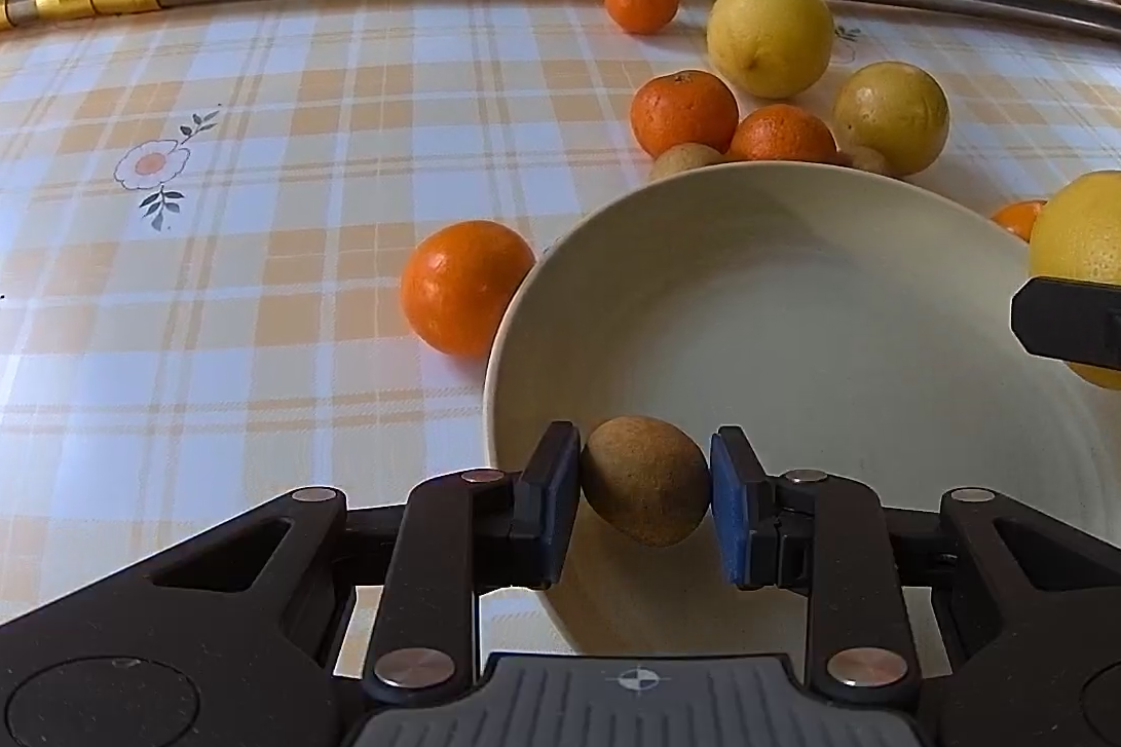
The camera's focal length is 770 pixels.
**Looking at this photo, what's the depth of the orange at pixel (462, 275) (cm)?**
19.1 cm

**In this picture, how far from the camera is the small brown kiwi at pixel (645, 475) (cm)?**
13.2 cm

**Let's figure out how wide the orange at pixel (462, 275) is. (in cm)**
2.9 cm

